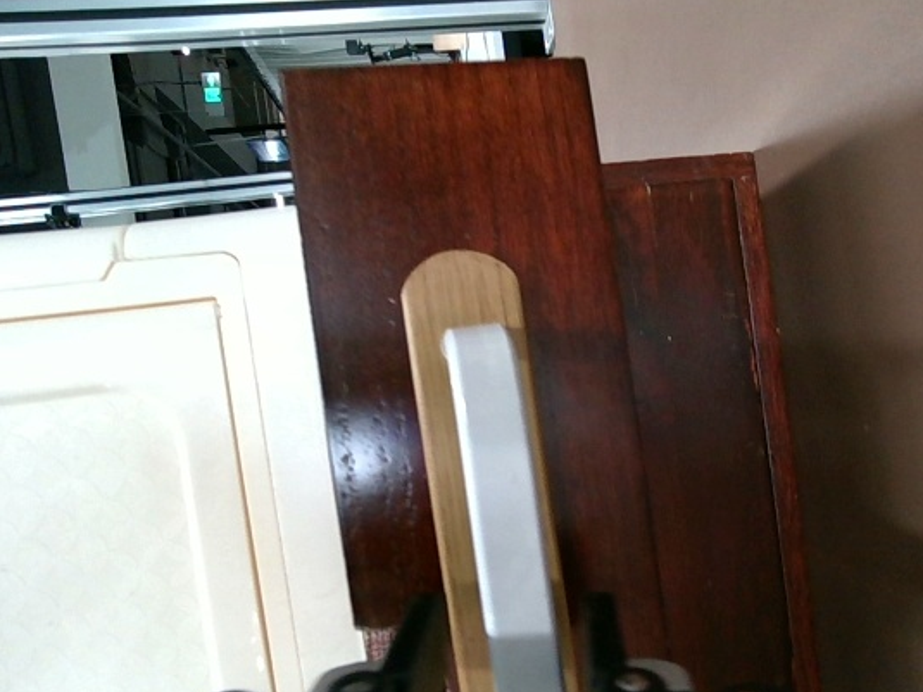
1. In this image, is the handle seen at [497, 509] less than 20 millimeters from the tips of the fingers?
nope
